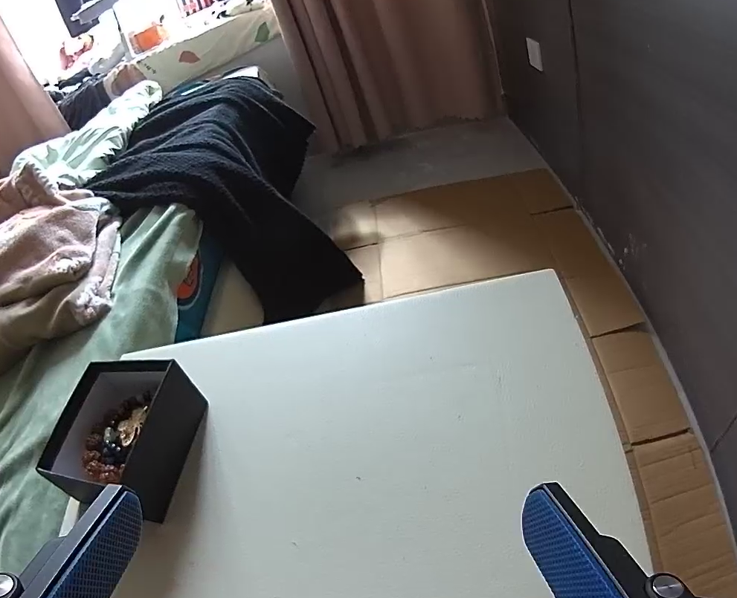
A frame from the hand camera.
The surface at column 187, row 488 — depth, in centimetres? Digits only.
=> 30.5
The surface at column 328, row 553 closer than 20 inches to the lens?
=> yes
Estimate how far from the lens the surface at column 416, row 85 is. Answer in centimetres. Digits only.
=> 149.8
